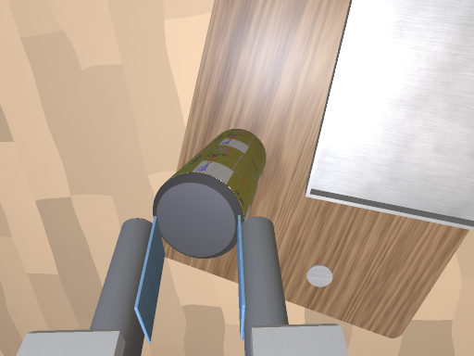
Please estimate how far the can at (211, 196) lies ahead of the gripper tips along its pointing axis. Report lengths in cm. Roughly is fine.
5 centimeters
Tell me the sideways offset of the coin at (319, 275) relative to the end effector. Report lengths in cm. Roughly is fine.
right by 10 centimeters
the surface at (462, 124) or the surface at (193, 316) closer to fingers
the surface at (462, 124)
How far apart sideways are the gripper tips and the surface at (98, 271), and in what direction in cm? Roughly is fine.
left by 15 centimeters
Along the gripper's pointing direction, would the coin at (319, 275) lie beyond a 20 centimeters advance? Answer yes or no.
no
